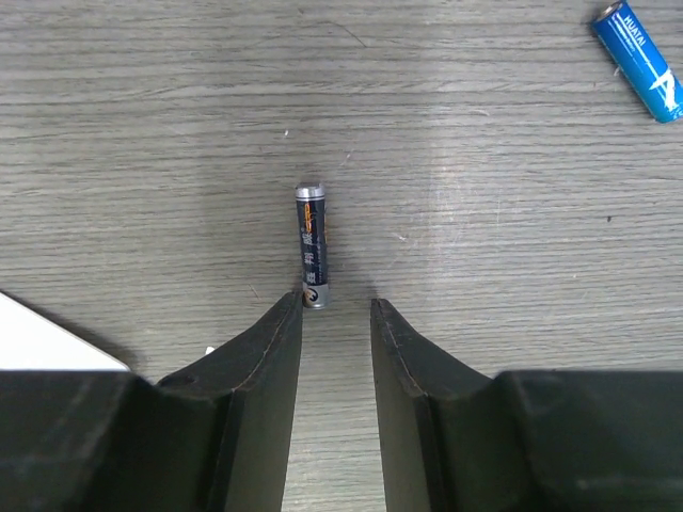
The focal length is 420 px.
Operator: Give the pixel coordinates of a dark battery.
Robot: (311, 246)
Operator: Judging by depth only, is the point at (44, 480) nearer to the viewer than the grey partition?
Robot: I can't spot any grey partition.
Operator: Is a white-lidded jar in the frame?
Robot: no
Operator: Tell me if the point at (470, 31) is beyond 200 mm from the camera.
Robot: no
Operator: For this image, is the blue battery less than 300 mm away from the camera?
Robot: yes
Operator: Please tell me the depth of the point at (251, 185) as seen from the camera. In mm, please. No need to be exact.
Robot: 138 mm
